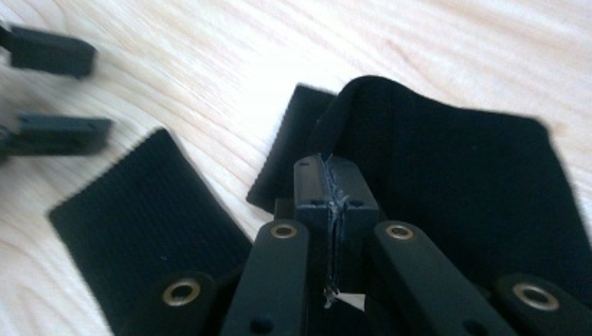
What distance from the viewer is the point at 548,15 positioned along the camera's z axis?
18.0 cm

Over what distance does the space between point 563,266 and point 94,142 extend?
0.714ft

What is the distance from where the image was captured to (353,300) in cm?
11.9

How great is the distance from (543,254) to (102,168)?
214 millimetres

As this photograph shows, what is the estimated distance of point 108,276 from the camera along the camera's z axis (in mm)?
147

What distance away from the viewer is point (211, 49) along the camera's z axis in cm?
19.6

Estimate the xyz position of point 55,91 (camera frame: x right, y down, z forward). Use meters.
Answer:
(-0.154, -0.049, 0.197)

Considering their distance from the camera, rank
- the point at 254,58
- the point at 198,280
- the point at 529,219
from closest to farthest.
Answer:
the point at 198,280, the point at 529,219, the point at 254,58

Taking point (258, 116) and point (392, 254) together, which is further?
point (258, 116)

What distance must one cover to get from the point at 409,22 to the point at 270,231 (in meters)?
0.171

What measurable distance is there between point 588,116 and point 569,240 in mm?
75

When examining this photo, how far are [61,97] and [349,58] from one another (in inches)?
7.14

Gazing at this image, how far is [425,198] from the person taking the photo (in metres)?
0.146

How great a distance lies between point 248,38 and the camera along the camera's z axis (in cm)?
19.6

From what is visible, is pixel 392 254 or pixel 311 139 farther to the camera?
pixel 311 139

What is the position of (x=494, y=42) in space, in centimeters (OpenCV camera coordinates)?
(11.2, -7.1, 17.7)

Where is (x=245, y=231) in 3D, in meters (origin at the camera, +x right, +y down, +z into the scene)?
(-0.025, 0.031, 0.152)

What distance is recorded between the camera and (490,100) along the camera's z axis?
0.165 m

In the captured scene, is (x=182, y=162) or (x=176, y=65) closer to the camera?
(x=182, y=162)

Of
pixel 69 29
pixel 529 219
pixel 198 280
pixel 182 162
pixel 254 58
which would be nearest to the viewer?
pixel 198 280

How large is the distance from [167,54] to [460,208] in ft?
0.621

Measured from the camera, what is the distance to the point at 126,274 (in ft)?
0.480

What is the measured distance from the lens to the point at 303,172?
3.83 inches
